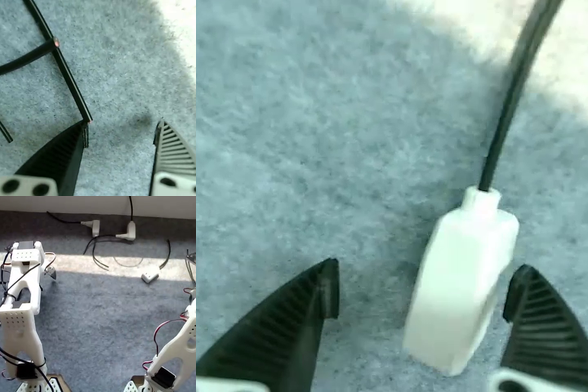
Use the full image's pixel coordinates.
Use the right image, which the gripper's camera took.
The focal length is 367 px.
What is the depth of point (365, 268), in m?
0.138
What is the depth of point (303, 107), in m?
0.115
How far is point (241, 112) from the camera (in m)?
0.115
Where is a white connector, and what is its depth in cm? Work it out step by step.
Location: (460, 285)
Edges: (430, 364), (491, 188)
Size in pixels = √((491 - 430)² + (364 - 188)²) = 186 px
Physical size ≈ 6.2 cm
Distance = focal length · physical size / size in pixels = 367 · 6.2 / 186 = 12.2 cm
